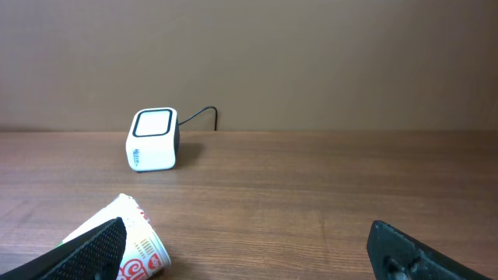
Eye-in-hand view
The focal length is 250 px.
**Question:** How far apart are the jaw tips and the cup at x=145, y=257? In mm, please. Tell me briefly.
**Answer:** I'd put it at 192 mm.

